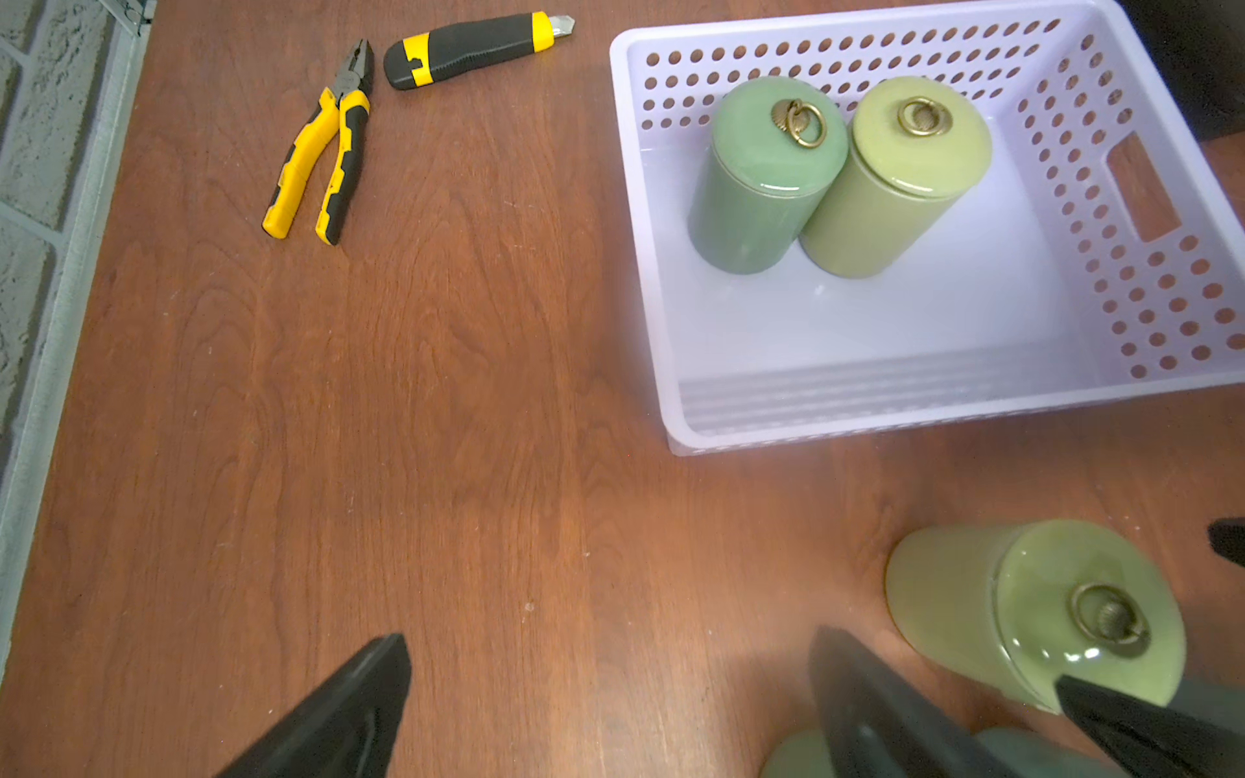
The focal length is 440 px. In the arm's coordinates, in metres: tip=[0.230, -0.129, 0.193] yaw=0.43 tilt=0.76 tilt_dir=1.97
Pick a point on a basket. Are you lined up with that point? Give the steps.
Basket: pixel (1065, 295)
Going straight down, the gripper lands at: (607, 577)
Gap right in the picture ~ 0.340 m
Gap up in the picture ~ 0.181 m
Picture right, in the arm's axes = (cos(yaw), sin(yaw)) = (cos(0.43), sin(0.43)) = (0.909, 0.417)
Picture up, in the arm's axes = (-sin(yaw), cos(yaw)) = (-0.417, 0.909)
Move = gap right * picture right + gap up * picture up = 0.340 * (0.909, 0.417) + 0.181 * (-0.417, 0.909) = (0.234, 0.306) m
New position = tip + move = (0.230, -0.129) + (0.234, 0.306) = (0.464, 0.177) m
Distance to move = sqrt(0.234**2 + 0.306**2) = 0.385 m
Lined up (within 0.02 m)? 0.385 >= 0.02, so no
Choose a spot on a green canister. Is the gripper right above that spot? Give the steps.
Green canister: pixel (780, 131)
Going straight down, the gripper lands at: (607, 577)
Gap right in the picture ~ 0.098 m
Gap up in the picture ~ 0.227 m
Picture right, in the arm's axes = (cos(yaw), sin(yaw)) = (cos(0.43), sin(0.43)) = (0.909, 0.417)
Picture up, in the arm's axes = (-sin(yaw), cos(yaw)) = (-0.417, 0.909)
Move = gap right * picture right + gap up * picture up = 0.098 * (0.909, 0.417) + 0.227 * (-0.417, 0.909) = (-0.006, 0.247) m
New position = tip + move = (0.230, -0.129) + (-0.006, 0.247) = (0.224, 0.118) m
Distance to move = sqrt((-0.006)**2 + 0.247**2) = 0.247 m
Lined up (within 0.02 m)? 0.247 >= 0.02, so no
